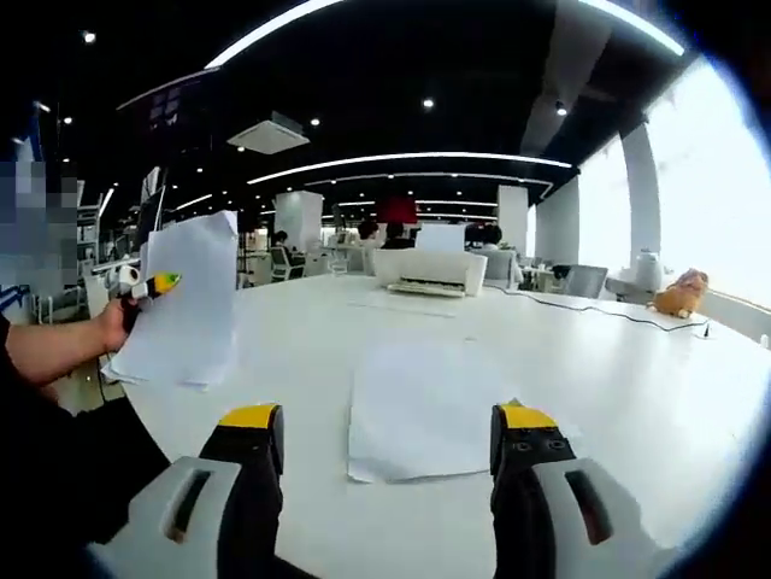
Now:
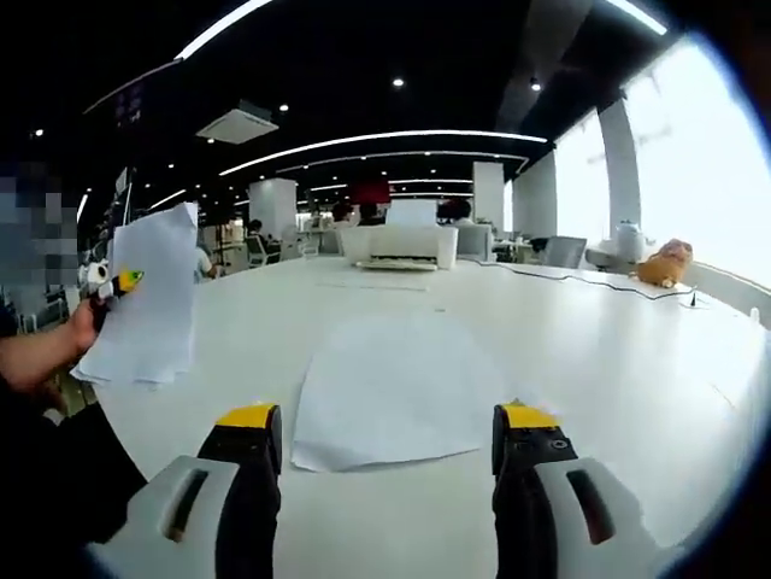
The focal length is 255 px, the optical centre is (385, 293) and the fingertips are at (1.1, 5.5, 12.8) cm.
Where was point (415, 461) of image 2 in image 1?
[452, 475]
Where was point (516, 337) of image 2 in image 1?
[540, 366]
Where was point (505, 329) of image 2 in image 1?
[530, 359]
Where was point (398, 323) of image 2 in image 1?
[433, 349]
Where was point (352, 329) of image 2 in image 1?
[391, 353]
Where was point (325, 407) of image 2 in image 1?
[375, 424]
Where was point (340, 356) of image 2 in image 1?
[383, 377]
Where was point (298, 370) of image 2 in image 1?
[343, 388]
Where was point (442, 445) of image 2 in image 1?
[471, 462]
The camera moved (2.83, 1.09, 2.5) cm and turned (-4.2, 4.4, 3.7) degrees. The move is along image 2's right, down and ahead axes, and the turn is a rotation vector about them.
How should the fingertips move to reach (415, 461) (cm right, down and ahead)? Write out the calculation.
Same point in image 1: (452, 475)
Lens distortion: too large to triangulate
Depth: about 13.4 cm
Right of the camera: about 1.8 cm
Down from the camera: about 10.6 cm
From the fingertips = (right, down, depth) - fingertips = (1.8, 10.6, 13.4) - (1.1, 5.5, 12.8) = (0.7, 5.1, 0.6) cm
Between the fingers? no
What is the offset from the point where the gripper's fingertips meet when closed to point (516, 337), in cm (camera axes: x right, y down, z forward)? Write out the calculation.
Same point in image 1: (540, 366)
Lens distortion: too large to triangulate
Depth: about 30.8 cm
Right of the camera: about 17.6 cm
Down from the camera: about 5.9 cm
From the fingertips = (right, down, depth) - fingertips = (17.6, 5.9, 30.8) - (1.1, 5.5, 12.8) = (16.5, 0.4, 18.0) cm
Between the fingers? no
